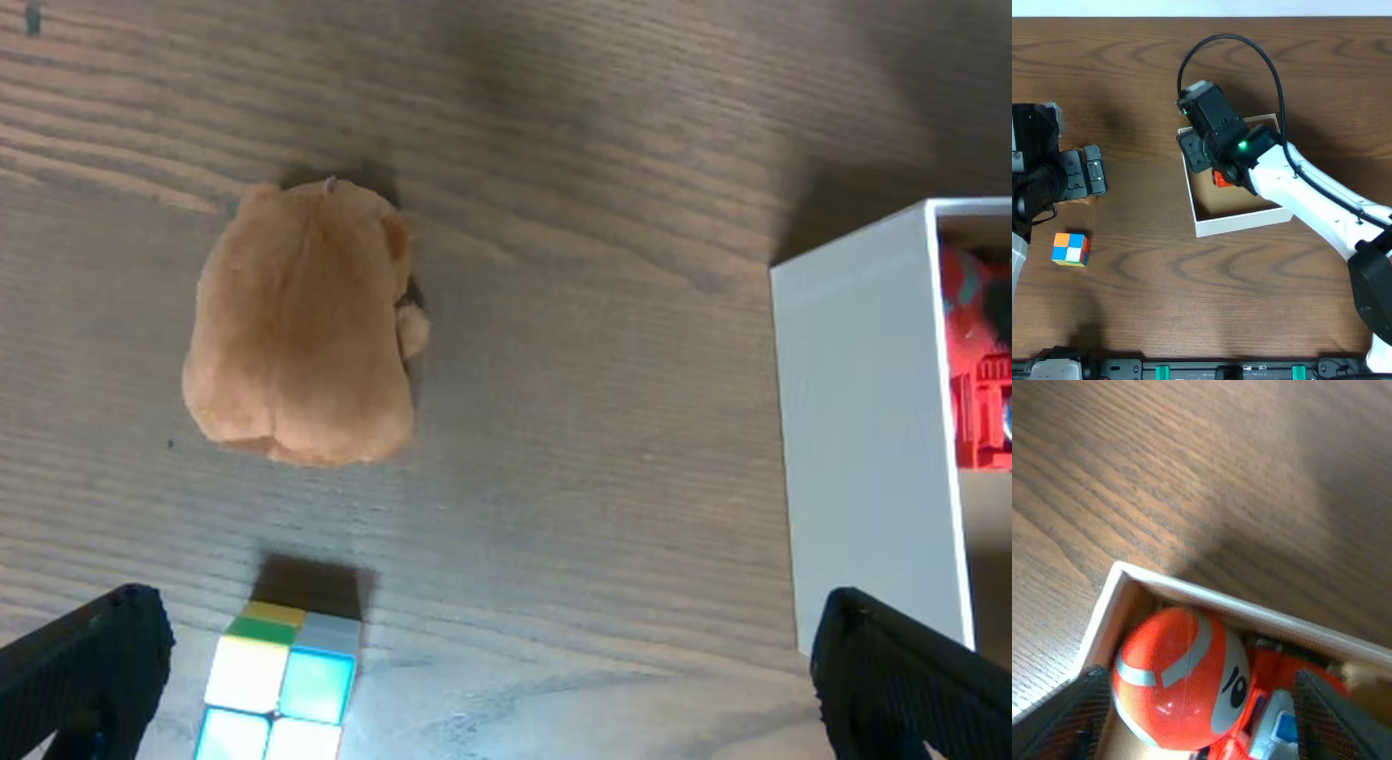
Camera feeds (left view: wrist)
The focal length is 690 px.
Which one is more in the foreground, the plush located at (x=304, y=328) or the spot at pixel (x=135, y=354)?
The closer one is the plush located at (x=304, y=328).
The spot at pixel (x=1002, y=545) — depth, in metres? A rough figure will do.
I'd say 0.35 metres.
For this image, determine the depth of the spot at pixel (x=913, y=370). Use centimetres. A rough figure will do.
Approximately 26 centimetres.
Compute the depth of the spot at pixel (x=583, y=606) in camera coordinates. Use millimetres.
Somewhere near 316 millimetres.
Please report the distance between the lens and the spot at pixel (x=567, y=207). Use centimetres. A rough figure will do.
33 centimetres, roughly.
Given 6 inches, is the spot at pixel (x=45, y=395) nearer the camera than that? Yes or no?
no
